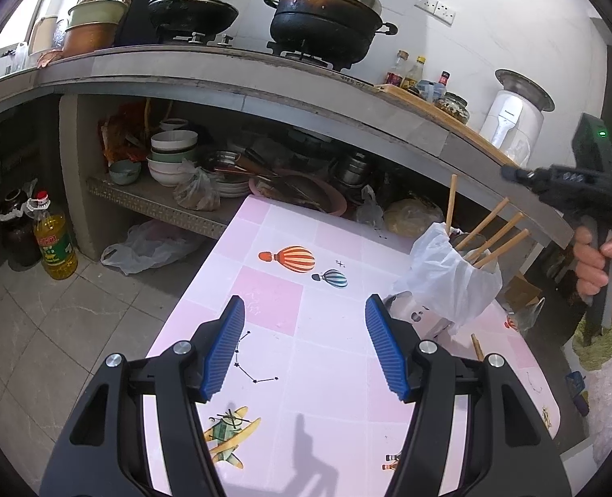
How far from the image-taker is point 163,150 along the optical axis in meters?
0.578

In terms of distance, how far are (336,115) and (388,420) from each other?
0.449 m

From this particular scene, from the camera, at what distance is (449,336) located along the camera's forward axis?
37.4cm

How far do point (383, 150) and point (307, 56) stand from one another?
336 mm

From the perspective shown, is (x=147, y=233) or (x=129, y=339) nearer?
(x=129, y=339)

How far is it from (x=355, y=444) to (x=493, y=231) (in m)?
0.700

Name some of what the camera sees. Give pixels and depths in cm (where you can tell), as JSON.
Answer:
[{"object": "pink patterned table", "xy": [284, 296], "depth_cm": 34.4}, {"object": "grey counter", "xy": [223, 79], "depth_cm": 33.5}, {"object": "white plastic bag", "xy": [445, 272], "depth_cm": 25.7}, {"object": "oil bottle", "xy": [54, 240]}]

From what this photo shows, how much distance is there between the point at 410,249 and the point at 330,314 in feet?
1.038

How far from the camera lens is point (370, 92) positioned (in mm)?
334

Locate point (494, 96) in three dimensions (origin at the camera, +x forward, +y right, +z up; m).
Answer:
(0.674, 0.814, 0.644)

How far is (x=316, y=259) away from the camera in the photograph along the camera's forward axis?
1.408ft

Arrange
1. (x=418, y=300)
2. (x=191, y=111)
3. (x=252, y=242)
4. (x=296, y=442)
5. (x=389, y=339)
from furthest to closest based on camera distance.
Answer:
(x=191, y=111), (x=252, y=242), (x=418, y=300), (x=296, y=442), (x=389, y=339)

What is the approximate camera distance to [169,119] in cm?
83.4

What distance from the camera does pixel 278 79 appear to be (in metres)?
0.334

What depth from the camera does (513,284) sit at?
2.707ft

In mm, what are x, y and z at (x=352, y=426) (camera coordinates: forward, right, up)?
(219, 51, -198)

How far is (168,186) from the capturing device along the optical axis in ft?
2.114

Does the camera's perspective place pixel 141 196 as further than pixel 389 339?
Yes
